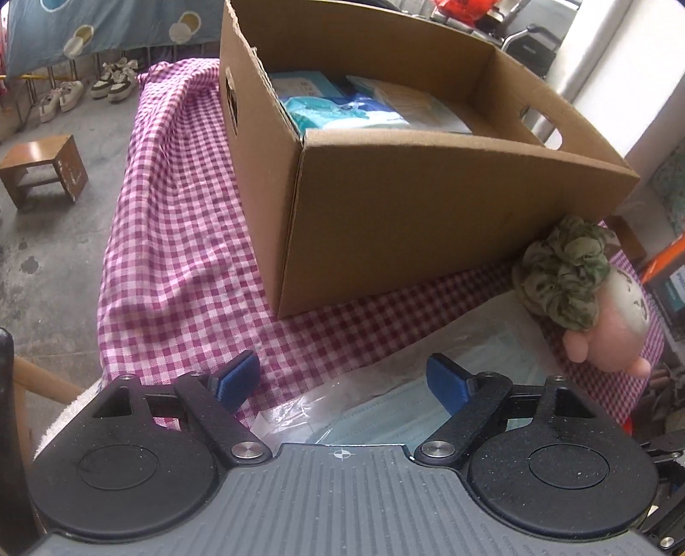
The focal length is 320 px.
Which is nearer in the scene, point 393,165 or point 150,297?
point 393,165

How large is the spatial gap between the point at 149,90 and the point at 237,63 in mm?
215

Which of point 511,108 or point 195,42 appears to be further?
point 195,42

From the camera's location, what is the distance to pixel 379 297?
186 millimetres

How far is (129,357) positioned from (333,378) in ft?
0.341

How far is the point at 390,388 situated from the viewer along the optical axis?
156mm

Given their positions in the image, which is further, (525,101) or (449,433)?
(525,101)

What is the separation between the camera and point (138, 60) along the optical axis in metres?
1.016

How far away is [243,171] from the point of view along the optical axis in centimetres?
16.3

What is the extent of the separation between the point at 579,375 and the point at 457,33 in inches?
15.41

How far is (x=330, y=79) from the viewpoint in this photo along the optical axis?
1.006 feet

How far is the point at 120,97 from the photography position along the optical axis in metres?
0.927

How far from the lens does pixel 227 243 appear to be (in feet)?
0.598

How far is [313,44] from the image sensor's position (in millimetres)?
262

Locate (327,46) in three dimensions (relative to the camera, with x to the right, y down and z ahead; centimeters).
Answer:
(-1.7, -24.4, 27.0)

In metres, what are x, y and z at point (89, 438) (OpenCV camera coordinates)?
(-0.054, 0.034, 0.046)

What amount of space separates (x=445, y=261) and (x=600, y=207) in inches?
6.29
